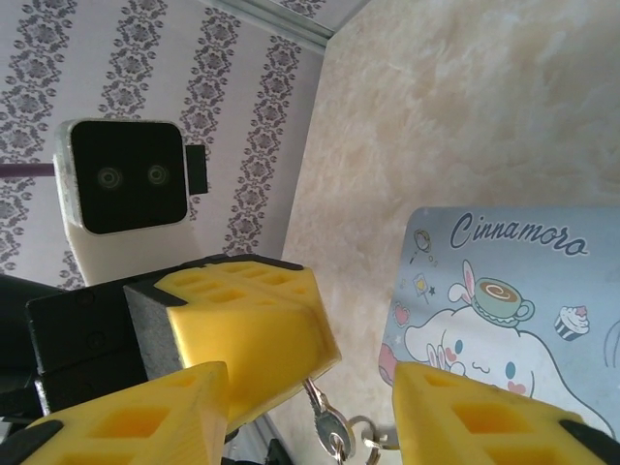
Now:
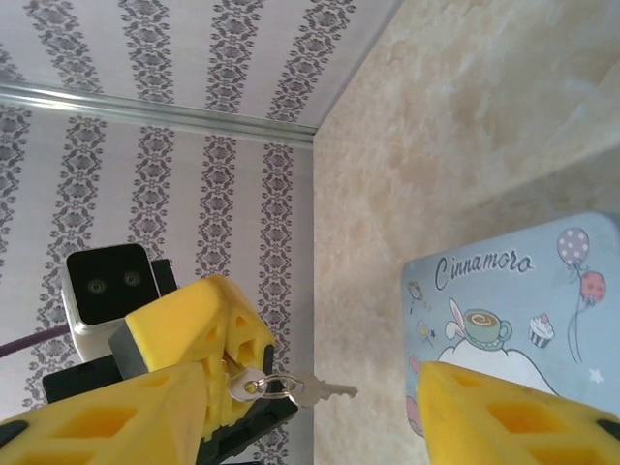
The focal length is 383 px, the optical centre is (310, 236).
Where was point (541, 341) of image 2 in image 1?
[568, 333]
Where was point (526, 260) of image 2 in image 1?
[580, 242]
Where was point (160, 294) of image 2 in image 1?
moved
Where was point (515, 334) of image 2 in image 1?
[537, 318]
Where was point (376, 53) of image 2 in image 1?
out of view
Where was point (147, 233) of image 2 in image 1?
[122, 107]
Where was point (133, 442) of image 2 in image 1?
on the gripper
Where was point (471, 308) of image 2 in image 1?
[489, 276]
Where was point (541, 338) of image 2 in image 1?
[569, 330]
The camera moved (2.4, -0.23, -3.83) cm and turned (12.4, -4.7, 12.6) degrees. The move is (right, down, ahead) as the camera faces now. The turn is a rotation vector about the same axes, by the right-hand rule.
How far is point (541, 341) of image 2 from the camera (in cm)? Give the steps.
In image 1: (568, 333)
Lens distortion: small
Corrected for the turn = (568, 333) rotated by (-12.4, 4.7, -12.6) degrees = (664, 364)
Shift in x = 664 − 541 = 123 px
Pixels from centre = 664 − 310 = 354 px
Depth = (focal length × move right − pixels from centre × move ahead) ÷ shift = (383 × 2.4 − 354 × (-3.83)) ÷ 123 = (919.2 − (-1355.82)) ÷ 123 = 2275.02 ÷ 123 = 18.5 cm
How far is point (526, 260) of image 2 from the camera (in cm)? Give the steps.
In image 1: (580, 242)
Lens distortion: small
Corrected for the turn = (580, 242) rotated by (-12.4, 4.7, -12.6) degrees = (637, 261)
Shift in x = 637 − 526 = 111 px
Pixels from centre = 637 − 310 = 327 px
Depth = (focal length × move right − pixels from centre × move ahead) ÷ shift = (383 × 2.4 − 327 × (-3.83)) ÷ 111 = (919.2 − (-1252.41)) ÷ 111 = 2171.61 ÷ 111 = 19.6 cm
